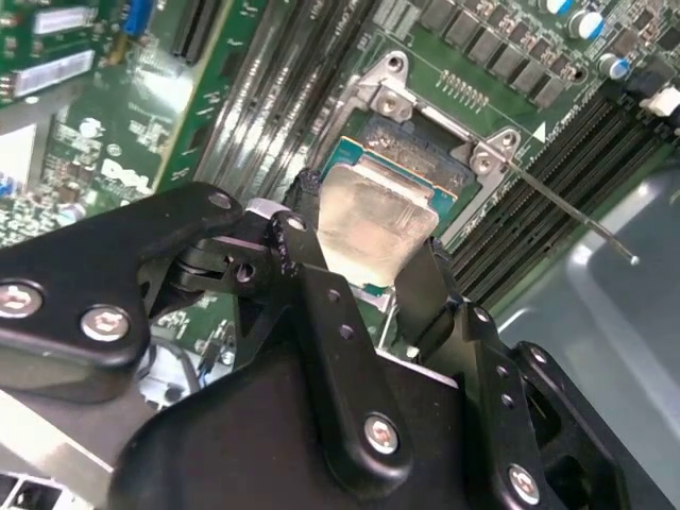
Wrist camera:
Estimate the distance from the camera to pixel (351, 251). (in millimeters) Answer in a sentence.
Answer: The depth is 153 millimeters.
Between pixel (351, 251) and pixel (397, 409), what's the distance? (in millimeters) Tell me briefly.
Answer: Straight line: 89 millimeters.
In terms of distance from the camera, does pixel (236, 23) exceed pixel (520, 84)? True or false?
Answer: False
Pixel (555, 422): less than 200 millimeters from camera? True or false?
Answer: True
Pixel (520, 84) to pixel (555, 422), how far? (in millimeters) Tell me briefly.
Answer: 117 millimeters
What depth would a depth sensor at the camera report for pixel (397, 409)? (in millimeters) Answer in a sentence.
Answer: I'd estimate 68 millimeters.
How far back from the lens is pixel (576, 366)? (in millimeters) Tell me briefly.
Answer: Somewhere near 174 millimeters.
